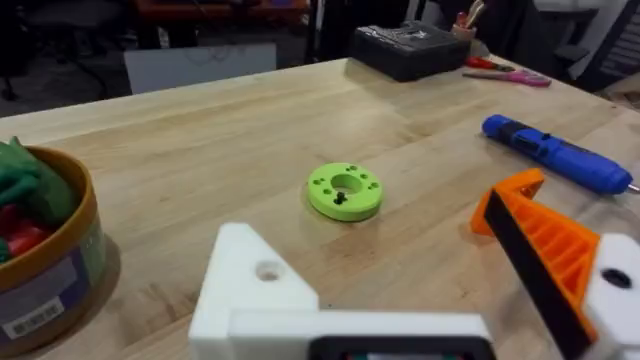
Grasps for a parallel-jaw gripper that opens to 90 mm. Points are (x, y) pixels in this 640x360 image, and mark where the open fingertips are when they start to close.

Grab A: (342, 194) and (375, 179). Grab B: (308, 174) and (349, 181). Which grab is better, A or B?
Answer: A

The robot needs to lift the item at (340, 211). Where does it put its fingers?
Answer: [[345, 191], [345, 232]]

